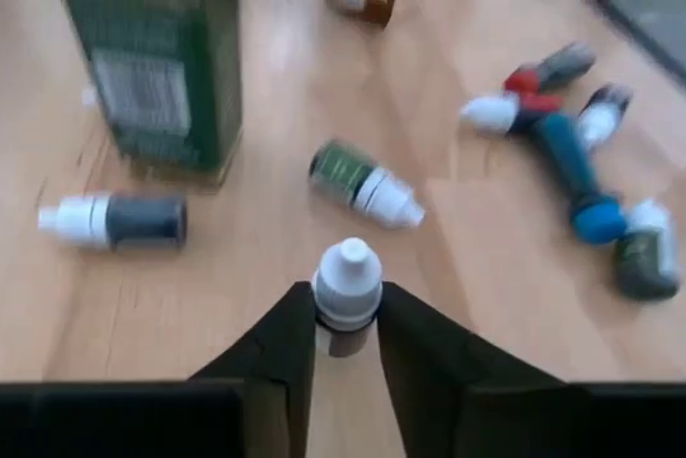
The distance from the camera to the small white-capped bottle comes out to 9.0 cm.
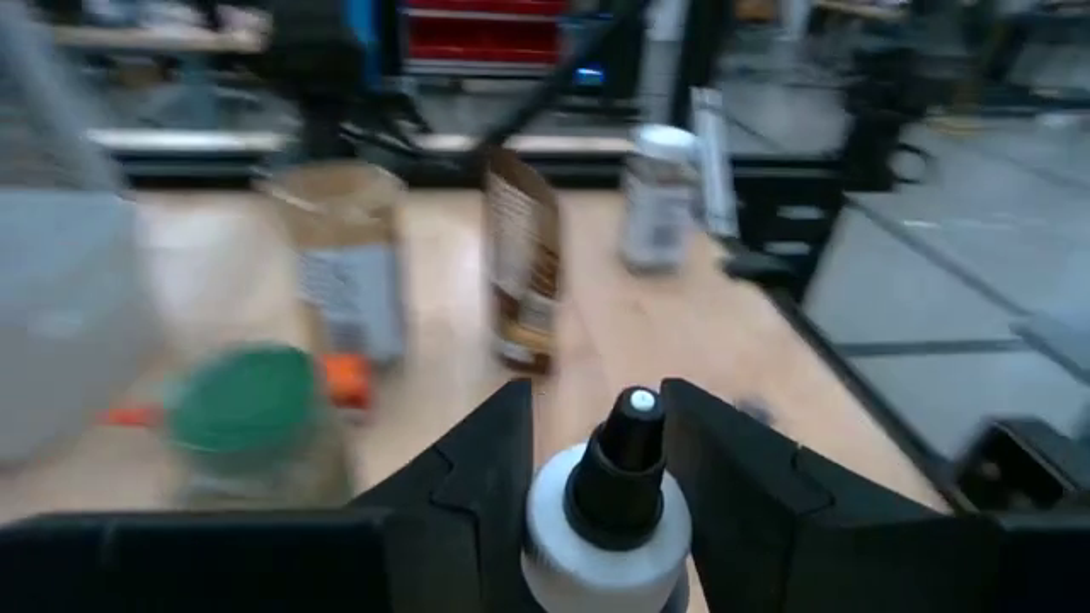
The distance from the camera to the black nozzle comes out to 7.5 cm.
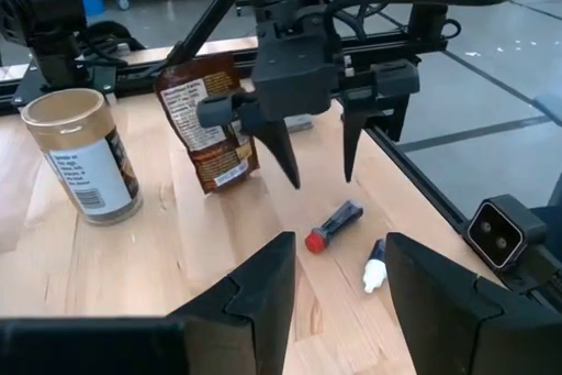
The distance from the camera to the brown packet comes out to 31.7 cm.
